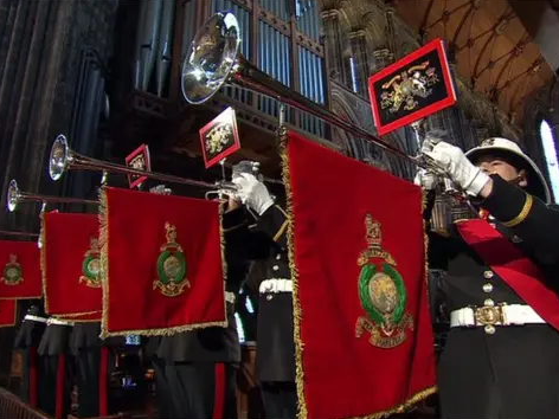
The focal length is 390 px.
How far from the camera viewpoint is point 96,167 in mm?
2632

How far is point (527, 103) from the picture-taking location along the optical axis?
14236mm

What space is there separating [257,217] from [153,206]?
923 mm

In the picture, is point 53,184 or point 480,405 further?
point 53,184

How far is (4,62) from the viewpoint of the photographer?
18.7ft

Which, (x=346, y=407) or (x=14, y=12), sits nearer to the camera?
(x=346, y=407)

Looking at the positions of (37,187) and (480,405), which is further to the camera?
(37,187)

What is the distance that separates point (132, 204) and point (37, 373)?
283cm

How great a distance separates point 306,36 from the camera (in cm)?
706

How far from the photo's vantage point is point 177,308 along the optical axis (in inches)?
98.8

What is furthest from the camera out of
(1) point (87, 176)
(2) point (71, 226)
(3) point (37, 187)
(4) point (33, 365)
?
(1) point (87, 176)

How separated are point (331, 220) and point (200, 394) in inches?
67.8

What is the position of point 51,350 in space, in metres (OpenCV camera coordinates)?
(-2.21, 1.37, 3.69)

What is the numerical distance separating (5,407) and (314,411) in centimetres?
390

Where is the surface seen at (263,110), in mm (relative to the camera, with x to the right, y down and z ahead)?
(-222, -1336, 5277)

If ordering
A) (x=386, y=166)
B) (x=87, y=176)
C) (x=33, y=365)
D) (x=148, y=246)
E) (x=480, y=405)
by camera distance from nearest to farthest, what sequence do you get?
(x=480, y=405)
(x=148, y=246)
(x=33, y=365)
(x=87, y=176)
(x=386, y=166)

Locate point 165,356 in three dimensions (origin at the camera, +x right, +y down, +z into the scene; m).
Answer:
(-0.74, 0.96, 2.50)

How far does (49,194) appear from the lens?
17.4ft

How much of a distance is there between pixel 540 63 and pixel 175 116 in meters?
11.2

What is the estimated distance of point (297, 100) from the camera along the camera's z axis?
1464 mm

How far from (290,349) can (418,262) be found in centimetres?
90

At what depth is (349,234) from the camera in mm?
1305

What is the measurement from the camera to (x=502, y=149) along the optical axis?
5.23ft
